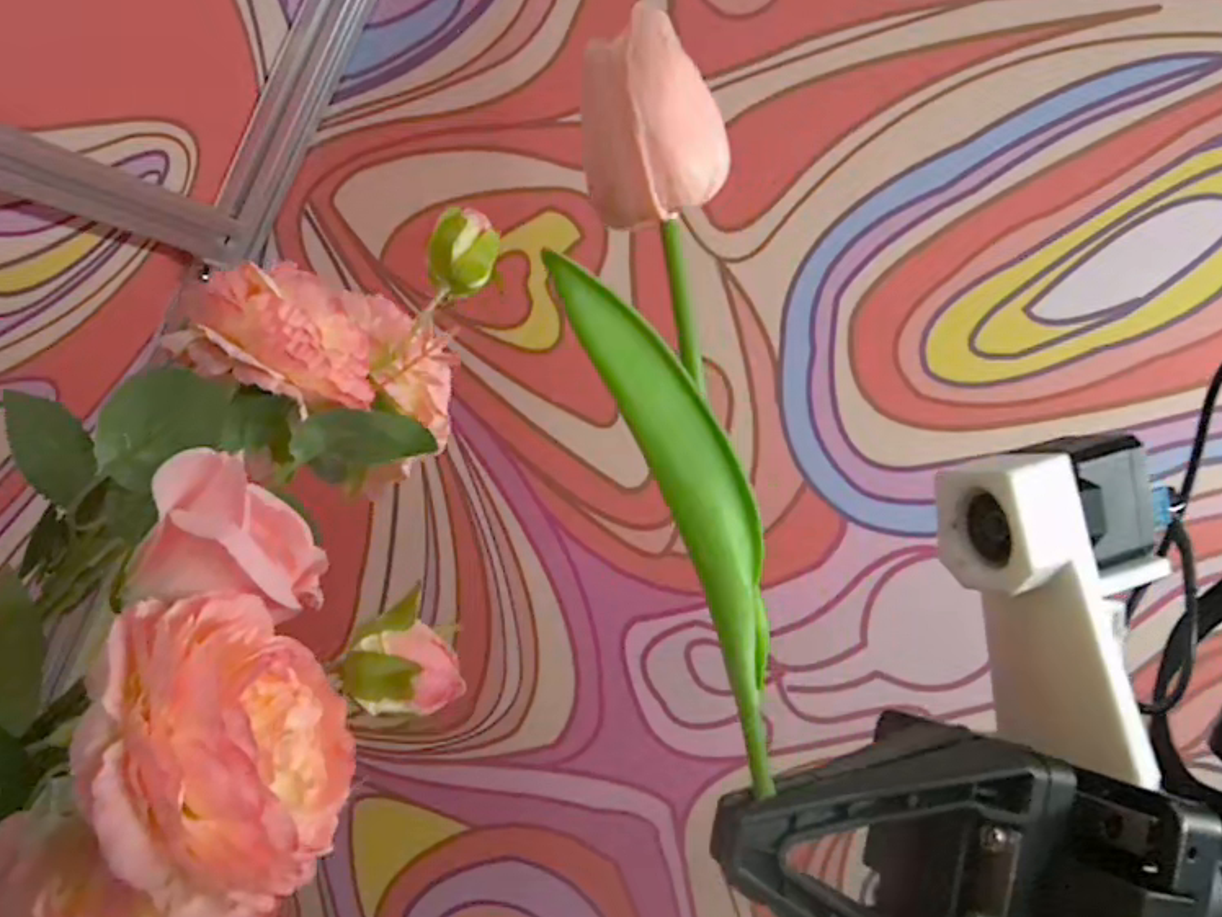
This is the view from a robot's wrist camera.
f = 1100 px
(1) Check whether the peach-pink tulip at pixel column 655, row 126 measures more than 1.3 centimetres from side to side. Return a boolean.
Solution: true
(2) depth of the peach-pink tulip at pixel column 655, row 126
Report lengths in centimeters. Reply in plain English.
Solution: Measured from the camera, the peach-pink tulip at pixel column 655, row 126 is 25 centimetres away.
